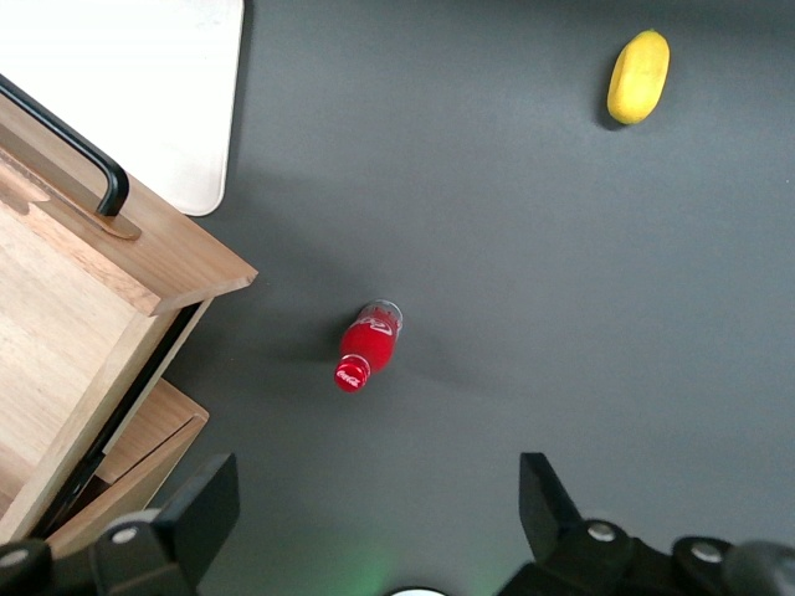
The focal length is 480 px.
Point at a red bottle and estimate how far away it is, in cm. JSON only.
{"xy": [368, 340], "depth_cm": 46.1}
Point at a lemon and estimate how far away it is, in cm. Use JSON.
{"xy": [641, 65], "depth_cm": 47.1}
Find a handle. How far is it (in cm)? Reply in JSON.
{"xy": [117, 191], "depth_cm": 30.1}
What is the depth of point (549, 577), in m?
0.075
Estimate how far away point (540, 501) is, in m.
0.113
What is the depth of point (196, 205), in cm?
57.7
